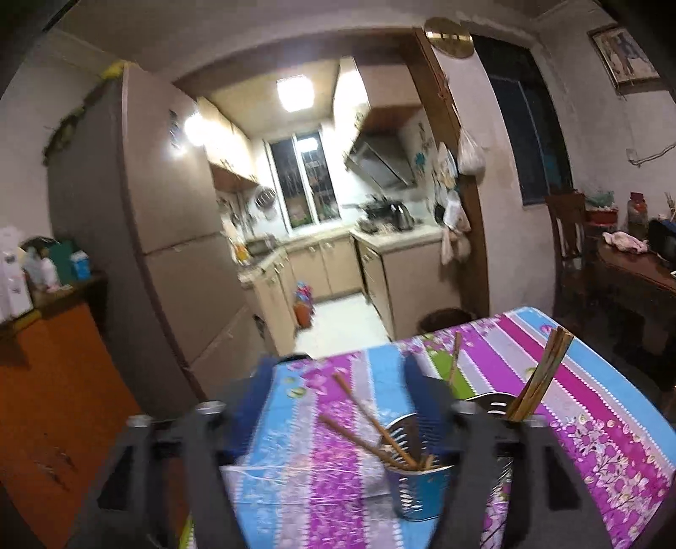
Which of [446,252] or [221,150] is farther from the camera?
[221,150]

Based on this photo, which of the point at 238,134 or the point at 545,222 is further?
the point at 238,134

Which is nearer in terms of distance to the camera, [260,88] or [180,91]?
[180,91]

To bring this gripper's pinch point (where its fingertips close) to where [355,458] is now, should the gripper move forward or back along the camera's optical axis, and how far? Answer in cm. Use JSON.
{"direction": "forward", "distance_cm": 20.5}

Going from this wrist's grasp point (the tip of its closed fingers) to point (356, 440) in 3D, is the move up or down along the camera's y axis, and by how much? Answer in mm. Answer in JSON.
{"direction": "down", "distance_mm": 77}

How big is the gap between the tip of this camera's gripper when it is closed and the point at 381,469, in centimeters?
29.1

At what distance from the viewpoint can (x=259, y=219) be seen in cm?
324.9

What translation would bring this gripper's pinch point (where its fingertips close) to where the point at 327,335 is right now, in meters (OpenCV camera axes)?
(-0.093, 0.407, 2.258)

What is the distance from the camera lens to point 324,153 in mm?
3187

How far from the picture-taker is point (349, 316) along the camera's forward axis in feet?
8.795

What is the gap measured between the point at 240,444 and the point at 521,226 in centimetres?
175.5

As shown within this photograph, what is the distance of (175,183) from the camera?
28.92 inches

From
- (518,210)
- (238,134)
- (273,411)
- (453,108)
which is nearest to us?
(273,411)

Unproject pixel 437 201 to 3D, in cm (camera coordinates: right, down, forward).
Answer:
(72.1, -61.8, 169.6)

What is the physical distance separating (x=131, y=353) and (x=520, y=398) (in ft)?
3.302

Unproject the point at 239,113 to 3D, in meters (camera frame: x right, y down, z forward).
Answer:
(-1.002, -1.794, 2.098)

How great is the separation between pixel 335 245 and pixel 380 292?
1.232 m

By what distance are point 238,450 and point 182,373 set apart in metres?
0.787

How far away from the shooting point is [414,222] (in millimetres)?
2283

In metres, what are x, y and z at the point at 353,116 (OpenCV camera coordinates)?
(0.133, -1.379, 1.769)

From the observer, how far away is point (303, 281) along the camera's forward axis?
3094mm

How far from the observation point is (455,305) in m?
1.727

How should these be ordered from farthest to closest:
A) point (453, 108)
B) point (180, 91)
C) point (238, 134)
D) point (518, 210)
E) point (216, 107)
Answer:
1. point (238, 134)
2. point (216, 107)
3. point (518, 210)
4. point (453, 108)
5. point (180, 91)

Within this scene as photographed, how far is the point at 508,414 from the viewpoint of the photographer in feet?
0.649

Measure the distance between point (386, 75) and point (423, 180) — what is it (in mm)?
879

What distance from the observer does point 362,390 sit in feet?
1.599

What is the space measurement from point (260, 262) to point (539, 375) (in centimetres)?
234.5
